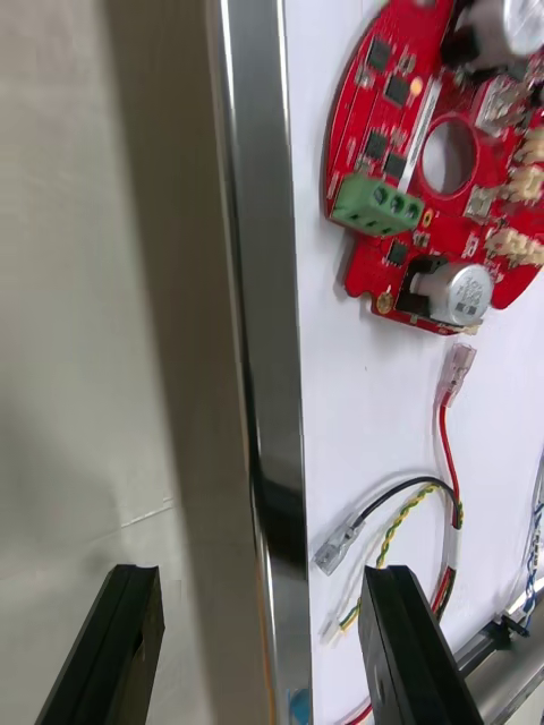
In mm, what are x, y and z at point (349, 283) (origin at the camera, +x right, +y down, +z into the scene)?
(24, -21, 123)

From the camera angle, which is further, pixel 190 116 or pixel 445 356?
pixel 445 356

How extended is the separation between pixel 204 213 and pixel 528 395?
18.2 cm

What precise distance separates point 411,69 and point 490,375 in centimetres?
12.1

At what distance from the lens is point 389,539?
0.577 feet

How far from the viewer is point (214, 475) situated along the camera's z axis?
12.0 cm

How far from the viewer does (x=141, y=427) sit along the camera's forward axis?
10.5cm

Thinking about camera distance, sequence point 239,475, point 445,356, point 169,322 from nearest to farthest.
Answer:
point 169,322, point 239,475, point 445,356

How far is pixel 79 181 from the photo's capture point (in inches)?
3.29

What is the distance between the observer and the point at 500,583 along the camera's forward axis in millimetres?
259

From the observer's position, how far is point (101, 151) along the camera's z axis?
0.084 m

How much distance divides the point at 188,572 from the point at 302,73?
13.0 cm

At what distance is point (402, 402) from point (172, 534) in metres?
0.088

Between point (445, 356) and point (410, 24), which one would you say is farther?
point (445, 356)

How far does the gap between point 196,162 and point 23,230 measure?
38mm

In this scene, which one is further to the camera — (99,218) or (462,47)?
(462,47)

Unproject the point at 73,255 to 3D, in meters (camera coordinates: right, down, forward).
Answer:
(-0.037, -0.021, 0.086)

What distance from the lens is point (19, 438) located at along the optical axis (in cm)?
9.0

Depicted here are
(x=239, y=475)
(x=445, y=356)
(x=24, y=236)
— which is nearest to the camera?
(x=24, y=236)

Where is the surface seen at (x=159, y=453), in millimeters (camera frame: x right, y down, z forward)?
(-25, 22, 109)

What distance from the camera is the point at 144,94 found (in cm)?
8.6

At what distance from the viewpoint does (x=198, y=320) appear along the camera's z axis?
0.105m

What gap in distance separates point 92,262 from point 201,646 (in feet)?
0.391
